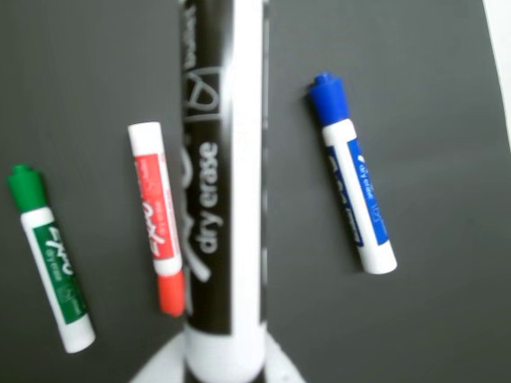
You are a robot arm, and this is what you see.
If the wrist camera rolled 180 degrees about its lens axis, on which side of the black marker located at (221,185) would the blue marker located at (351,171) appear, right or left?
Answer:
left
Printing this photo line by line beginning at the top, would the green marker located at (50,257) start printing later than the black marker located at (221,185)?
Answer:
yes
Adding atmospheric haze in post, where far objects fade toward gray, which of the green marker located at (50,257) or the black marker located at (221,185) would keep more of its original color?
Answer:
the black marker
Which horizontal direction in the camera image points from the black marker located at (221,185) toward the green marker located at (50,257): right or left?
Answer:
left
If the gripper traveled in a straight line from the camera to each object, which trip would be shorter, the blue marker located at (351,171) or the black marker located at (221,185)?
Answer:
the black marker
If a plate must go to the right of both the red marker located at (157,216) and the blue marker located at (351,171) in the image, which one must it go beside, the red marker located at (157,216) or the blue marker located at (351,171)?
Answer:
the blue marker
